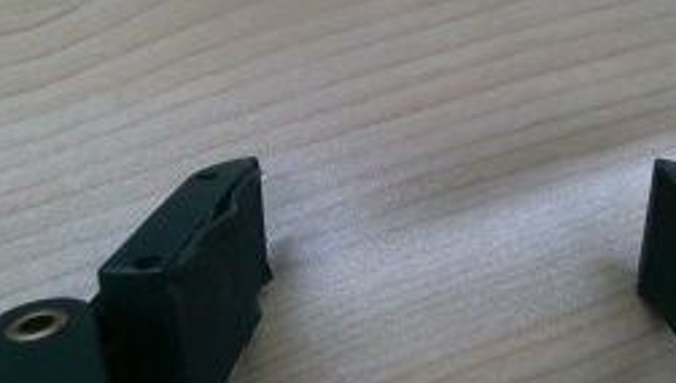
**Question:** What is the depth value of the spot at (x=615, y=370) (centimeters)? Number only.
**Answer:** 9.6

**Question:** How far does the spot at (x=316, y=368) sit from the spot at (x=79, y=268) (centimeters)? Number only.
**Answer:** 4.8

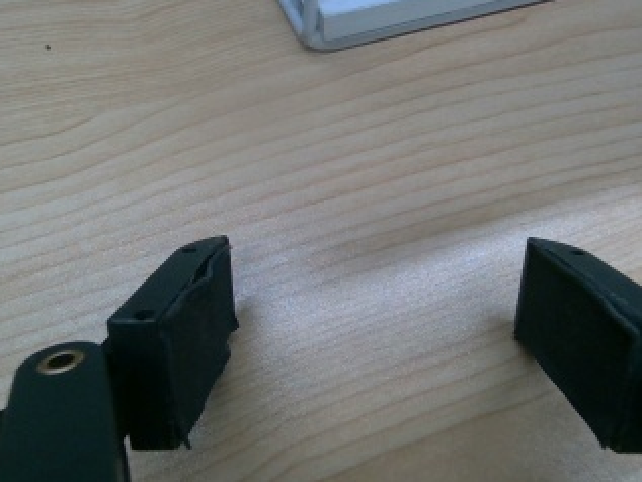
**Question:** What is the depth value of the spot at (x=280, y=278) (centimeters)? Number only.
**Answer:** 11.3

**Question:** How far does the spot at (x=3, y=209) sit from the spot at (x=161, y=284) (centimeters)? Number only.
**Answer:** 8.2

